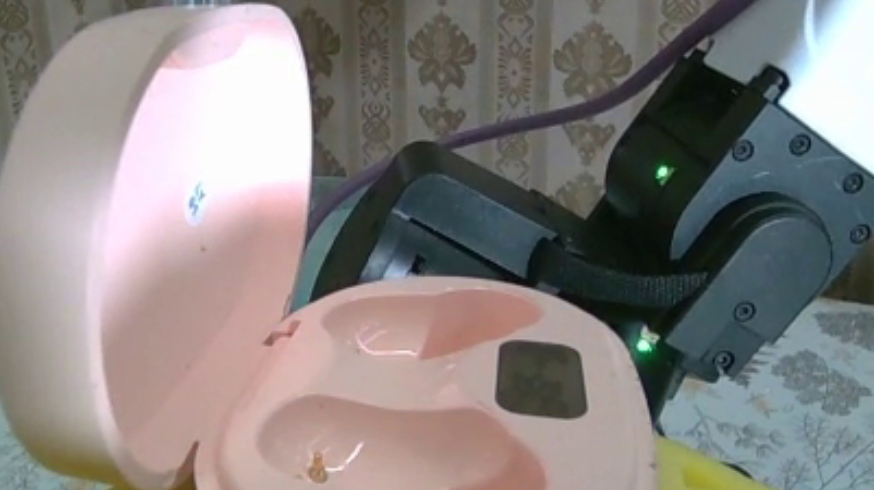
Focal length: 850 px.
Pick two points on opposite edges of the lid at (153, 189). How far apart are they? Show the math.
Real span ≈ 3.7 cm
Edges: (108, 483), (181, 9)
Apparent span = √((181 - 108)² + (483 - 9)²) = 480 px
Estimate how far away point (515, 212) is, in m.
0.258
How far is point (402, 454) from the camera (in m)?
0.074
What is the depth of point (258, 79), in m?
0.093
